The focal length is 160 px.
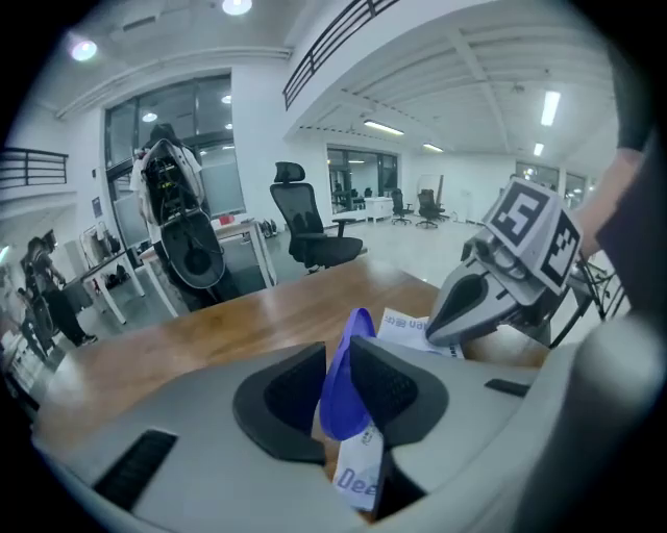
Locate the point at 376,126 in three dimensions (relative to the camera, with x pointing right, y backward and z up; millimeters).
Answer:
(901, -2649, 2962)

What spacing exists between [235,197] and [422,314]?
4088 mm

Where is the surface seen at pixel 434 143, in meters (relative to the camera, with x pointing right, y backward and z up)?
(3.177, -3.761, 3.897)

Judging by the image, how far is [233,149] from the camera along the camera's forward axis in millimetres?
2653

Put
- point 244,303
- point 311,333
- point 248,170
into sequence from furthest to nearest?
point 248,170 > point 244,303 > point 311,333

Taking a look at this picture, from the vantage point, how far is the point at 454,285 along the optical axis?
6.41 inches

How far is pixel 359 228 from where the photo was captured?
4.314 metres

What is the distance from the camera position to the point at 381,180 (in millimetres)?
5221

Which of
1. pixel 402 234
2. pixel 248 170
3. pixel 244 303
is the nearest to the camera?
pixel 244 303

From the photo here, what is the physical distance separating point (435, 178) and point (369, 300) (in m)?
6.889

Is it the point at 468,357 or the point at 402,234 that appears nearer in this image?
the point at 468,357

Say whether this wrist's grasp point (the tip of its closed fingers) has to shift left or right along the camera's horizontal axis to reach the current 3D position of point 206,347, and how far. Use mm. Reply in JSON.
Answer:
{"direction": "left", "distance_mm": 206}

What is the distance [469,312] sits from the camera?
0.127 meters

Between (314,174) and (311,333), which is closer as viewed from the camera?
(311,333)

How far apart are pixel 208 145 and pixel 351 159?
12.859 ft

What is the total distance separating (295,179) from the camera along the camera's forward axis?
1249 mm

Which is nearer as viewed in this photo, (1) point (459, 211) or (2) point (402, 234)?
(2) point (402, 234)

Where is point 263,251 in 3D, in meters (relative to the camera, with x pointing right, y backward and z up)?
(-0.599, -1.250, 0.113)

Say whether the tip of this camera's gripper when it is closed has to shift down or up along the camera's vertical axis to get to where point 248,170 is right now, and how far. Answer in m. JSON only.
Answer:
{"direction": "up", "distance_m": 2.113}

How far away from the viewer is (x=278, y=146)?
2976 mm

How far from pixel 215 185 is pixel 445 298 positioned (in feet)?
13.811

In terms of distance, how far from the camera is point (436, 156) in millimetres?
4675

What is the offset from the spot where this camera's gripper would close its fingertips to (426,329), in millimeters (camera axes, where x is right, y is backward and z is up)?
(102, -54, -24)

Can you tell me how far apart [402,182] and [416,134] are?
2.159 meters

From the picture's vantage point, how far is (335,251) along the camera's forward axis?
3.956 feet

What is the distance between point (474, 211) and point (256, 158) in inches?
263.36

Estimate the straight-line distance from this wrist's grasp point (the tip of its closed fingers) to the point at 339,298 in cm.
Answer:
18.1
